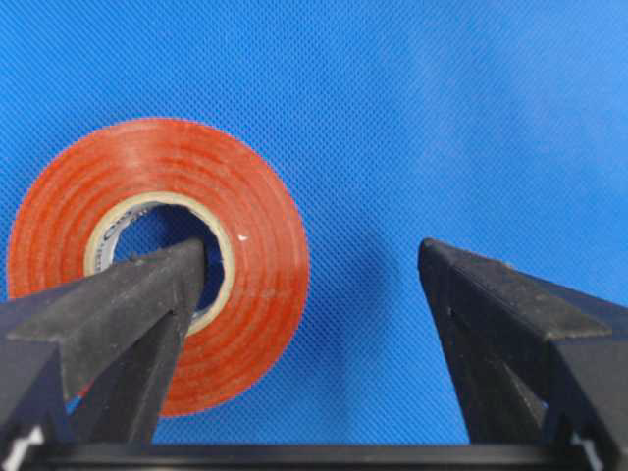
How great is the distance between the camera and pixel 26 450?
8.5cm

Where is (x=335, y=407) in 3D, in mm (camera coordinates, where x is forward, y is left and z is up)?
(174, -9, -49)

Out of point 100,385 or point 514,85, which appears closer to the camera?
point 100,385

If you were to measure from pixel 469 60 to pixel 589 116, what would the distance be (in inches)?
1.54

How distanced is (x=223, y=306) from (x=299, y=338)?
0.032m

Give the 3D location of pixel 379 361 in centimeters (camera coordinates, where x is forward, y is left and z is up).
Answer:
(17.7, -2.2, -3.7)

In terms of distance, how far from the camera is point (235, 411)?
17.2 cm

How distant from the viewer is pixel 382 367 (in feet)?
0.580

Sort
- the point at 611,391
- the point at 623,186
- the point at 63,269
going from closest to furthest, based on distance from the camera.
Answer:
the point at 611,391 < the point at 63,269 < the point at 623,186

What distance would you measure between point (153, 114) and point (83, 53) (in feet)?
0.084

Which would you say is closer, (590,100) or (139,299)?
(139,299)

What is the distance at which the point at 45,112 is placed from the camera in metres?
0.171

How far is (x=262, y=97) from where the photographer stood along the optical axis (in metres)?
0.177

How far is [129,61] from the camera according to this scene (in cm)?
17.4

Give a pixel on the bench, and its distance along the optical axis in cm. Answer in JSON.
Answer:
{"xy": [442, 118], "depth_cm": 18.2}

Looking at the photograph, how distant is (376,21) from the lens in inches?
7.16

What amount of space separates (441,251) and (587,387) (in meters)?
0.063

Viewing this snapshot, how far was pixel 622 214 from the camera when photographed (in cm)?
18.2
